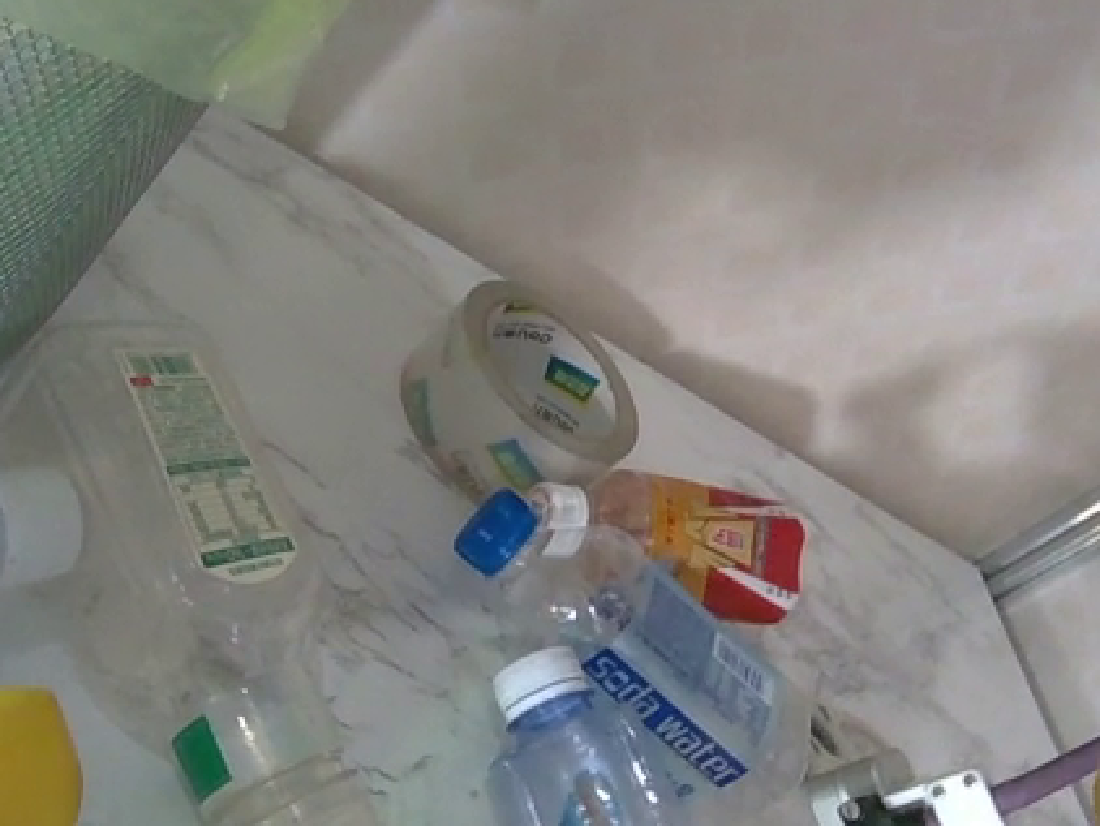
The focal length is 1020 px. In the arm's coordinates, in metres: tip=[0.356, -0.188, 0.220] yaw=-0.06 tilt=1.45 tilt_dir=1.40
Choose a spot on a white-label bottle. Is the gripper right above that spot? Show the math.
White-label bottle: at (202, 566)
Spot straight below the gripper: below the picture
Gap right in the picture ~ -0.003 m
Gap up in the picture ~ 0.124 m
Picture right, in the arm's axes = (cos(yaw), sin(yaw)) = (cos(-0.06), sin(-0.06)) = (0.998, -0.060)
Picture up, in the arm's axes = (-sin(yaw), cos(yaw)) = (0.060, 0.998)
Move = gap right * picture right + gap up * picture up = -0.003 * (0.998, -0.060) + 0.124 * (0.060, 0.998) = (0.004, 0.124) m
New position = tip + move = (0.356, -0.188) + (0.004, 0.124) = (0.360, -0.064) m
Distance to move = sqrt(0.004**2 + 0.124**2) = 0.124 m
Lined up (within 0.02 m)? 0.124 >= 0.02, so no
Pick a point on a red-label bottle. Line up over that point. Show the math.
Red-label bottle: at (715, 551)
Spot straight below the gripper: below the picture
Gap right in the picture ~ 0.196 m
Gap up in the picture ~ 0.257 m
Picture right, in the arm's axes = (cos(yaw), sin(yaw)) = (cos(-0.06), sin(-0.06)) = (0.998, -0.060)
Picture up, in the arm's axes = (-sin(yaw), cos(yaw)) = (0.060, 0.998)
Move = gap right * picture right + gap up * picture up = 0.196 * (0.998, -0.060) + 0.257 * (0.060, 0.998) = (0.211, 0.245) m
New position = tip + move = (0.356, -0.188) + (0.211, 0.245) = (0.567, 0.057) m
Distance to move = sqrt(0.211**2 + 0.245**2) = 0.323 m
Already lined up (within 0.02 m)? 0.323 >= 0.02, so no
